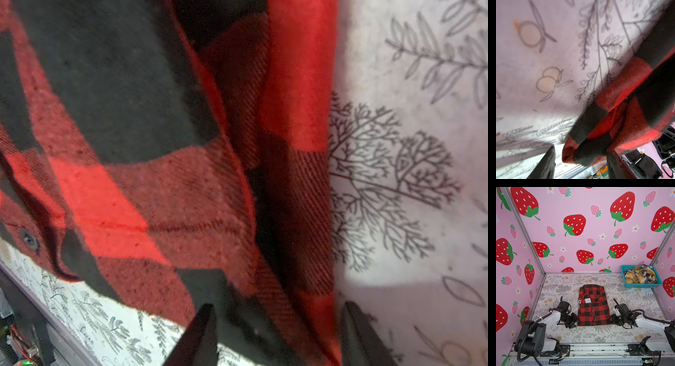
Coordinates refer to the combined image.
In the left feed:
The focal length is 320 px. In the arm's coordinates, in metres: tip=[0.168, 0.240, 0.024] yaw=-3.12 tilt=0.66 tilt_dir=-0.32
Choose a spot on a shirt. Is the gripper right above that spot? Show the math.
Shirt: pixel (105, 62)
Going straight down, the gripper lands at: (275, 324)
Error right in the image ≈ -0.023 m
Error up in the image ≈ 0.072 m
Image right, in the arm's axes = (cos(yaw), sin(yaw)) = (cos(-3.12), sin(-3.12)) = (-1.000, -0.022)
Image up, in the arm's axes = (-sin(yaw), cos(yaw)) = (0.022, -1.000)
Move = error right × image right + error up × image up = -0.023 × (-1.000, -0.022) + 0.072 × (0.022, -1.000) = (0.025, -0.071) m
Goal = tip + move = (0.168, 0.240) + (0.025, -0.071) = (0.193, 0.169) m
Length of the move = √(0.025² + (-0.071)²) = 0.075 m
Lined up (within 0.02 m)? 0.075 ≥ 0.02, so no
